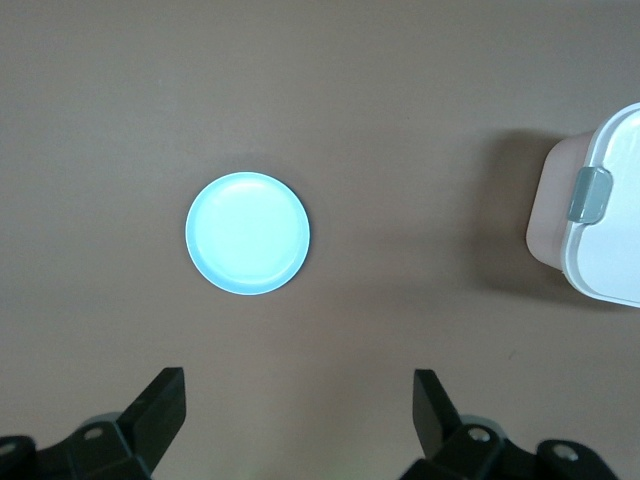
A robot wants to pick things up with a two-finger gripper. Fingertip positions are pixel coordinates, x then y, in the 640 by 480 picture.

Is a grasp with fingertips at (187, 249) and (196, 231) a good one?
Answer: No

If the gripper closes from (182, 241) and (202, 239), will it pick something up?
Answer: Yes

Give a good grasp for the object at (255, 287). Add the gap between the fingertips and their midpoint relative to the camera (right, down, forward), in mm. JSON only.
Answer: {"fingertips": [[274, 267], [289, 286]], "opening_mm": 38, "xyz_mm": [-64, 51, 605]}

